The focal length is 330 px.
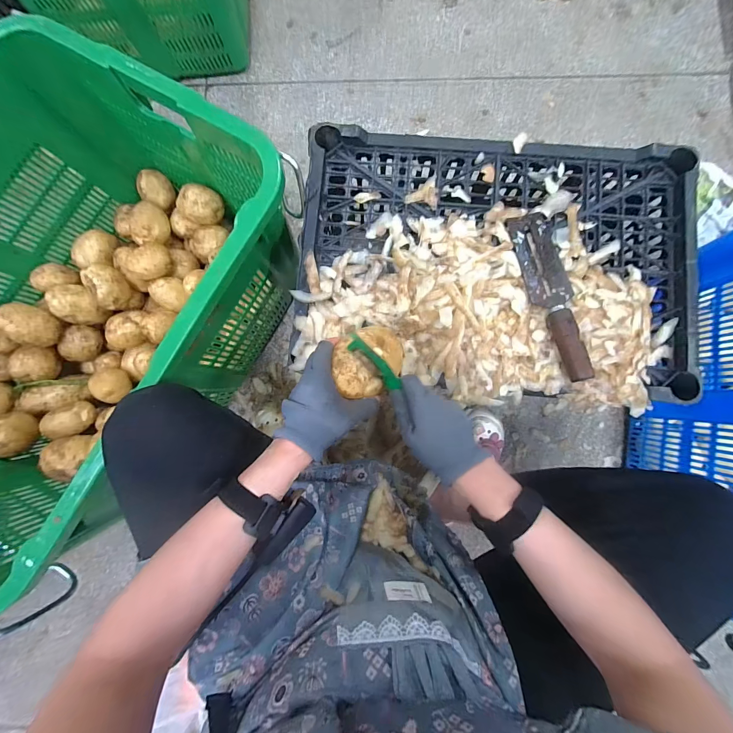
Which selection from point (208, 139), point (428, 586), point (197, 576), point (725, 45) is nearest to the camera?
point (197, 576)

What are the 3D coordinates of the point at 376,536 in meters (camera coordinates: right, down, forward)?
(0.016, 0.249, 0.485)

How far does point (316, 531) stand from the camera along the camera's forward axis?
404mm

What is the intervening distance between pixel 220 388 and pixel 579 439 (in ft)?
2.502

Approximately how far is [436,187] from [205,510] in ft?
1.639

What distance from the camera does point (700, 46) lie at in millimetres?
756

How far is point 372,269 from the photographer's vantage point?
1.556 feet

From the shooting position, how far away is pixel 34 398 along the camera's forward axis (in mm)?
630

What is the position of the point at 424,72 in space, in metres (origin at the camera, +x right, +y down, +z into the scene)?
(0.148, -0.740, 0.805)

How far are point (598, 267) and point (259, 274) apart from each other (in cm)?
50.4

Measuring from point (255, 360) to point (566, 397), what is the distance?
60.9 cm

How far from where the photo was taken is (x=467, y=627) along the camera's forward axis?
363 mm

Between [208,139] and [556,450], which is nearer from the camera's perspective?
[208,139]

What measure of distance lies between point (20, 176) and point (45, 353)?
12.21 inches

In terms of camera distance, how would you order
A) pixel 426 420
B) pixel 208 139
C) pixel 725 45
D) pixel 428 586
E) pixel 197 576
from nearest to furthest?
pixel 197 576
pixel 426 420
pixel 428 586
pixel 208 139
pixel 725 45

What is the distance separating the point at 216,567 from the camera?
0.283 meters

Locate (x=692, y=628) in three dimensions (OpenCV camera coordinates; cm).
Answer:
(30.5, 24.3, 30.7)

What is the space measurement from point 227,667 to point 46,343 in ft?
2.131

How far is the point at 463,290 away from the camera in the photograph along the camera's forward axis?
42.0 centimetres

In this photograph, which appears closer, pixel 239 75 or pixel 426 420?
pixel 426 420

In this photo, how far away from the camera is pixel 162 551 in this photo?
0.928 feet

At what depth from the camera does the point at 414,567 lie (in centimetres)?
43.4

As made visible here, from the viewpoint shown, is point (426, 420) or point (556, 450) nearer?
point (426, 420)
